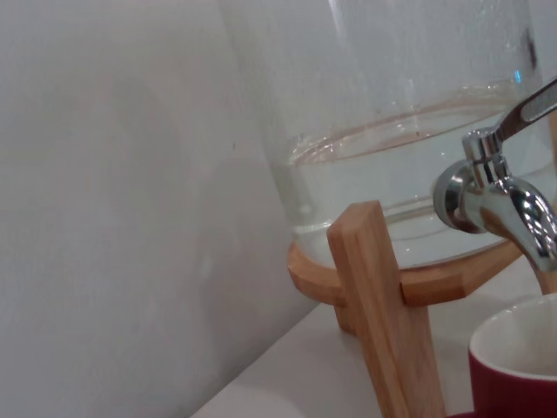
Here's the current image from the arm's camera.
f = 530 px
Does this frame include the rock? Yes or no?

No.

